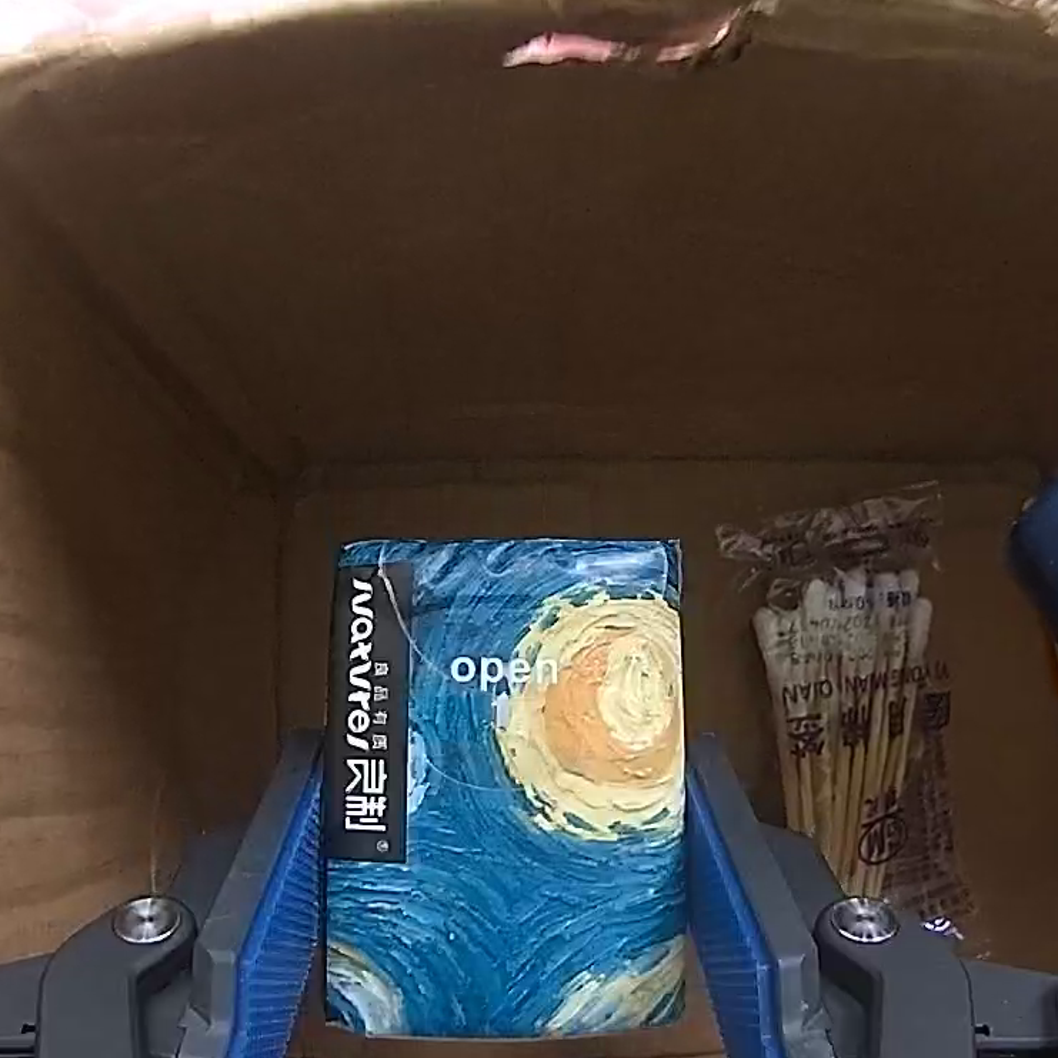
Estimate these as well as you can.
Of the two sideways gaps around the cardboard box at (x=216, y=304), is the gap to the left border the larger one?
No
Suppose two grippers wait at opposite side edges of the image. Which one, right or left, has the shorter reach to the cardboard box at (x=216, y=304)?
Left
